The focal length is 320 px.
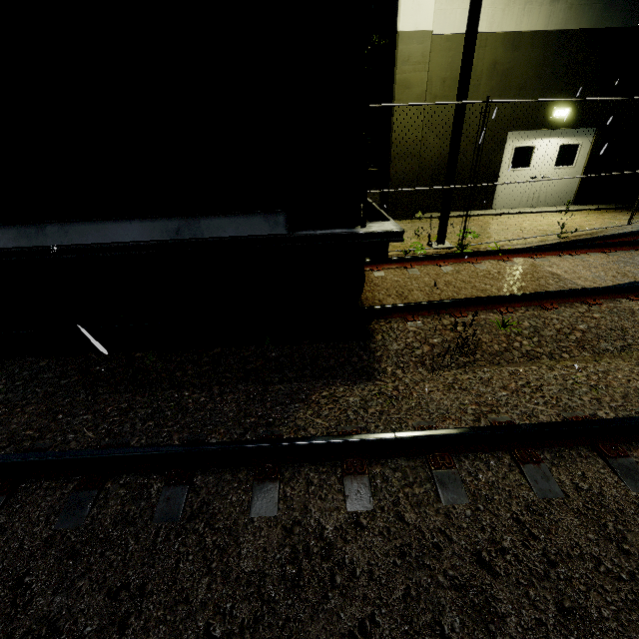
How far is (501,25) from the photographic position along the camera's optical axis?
917 cm

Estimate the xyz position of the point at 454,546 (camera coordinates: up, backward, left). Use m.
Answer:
(-1.52, -2.14, -0.91)

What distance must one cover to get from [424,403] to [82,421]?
353 centimetres

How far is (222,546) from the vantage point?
2.20 metres

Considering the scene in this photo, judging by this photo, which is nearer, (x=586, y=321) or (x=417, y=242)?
(x=586, y=321)

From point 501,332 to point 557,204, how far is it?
10642 mm

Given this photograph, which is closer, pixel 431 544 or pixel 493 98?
pixel 431 544

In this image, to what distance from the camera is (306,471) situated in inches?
104

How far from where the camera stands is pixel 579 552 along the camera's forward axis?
2.08 m

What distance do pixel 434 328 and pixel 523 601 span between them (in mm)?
3083

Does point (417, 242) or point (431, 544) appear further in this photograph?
point (417, 242)

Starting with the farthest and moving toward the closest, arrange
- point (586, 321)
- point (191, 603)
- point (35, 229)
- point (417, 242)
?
point (417, 242) → point (586, 321) → point (35, 229) → point (191, 603)

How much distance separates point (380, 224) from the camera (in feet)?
13.1

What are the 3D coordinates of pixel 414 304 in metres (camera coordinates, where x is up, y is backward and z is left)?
(0.23, -4.75, -1.42)

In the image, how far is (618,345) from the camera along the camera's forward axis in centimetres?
418

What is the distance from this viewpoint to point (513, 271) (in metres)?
6.28

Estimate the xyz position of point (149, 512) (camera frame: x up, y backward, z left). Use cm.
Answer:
(-146, -241, 129)

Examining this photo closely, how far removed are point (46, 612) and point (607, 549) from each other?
3541 millimetres

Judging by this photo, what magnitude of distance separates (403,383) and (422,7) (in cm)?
1044

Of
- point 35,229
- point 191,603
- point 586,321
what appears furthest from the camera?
point 586,321

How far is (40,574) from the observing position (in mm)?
2094

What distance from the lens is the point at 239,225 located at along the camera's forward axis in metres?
3.69

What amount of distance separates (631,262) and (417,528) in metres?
7.46
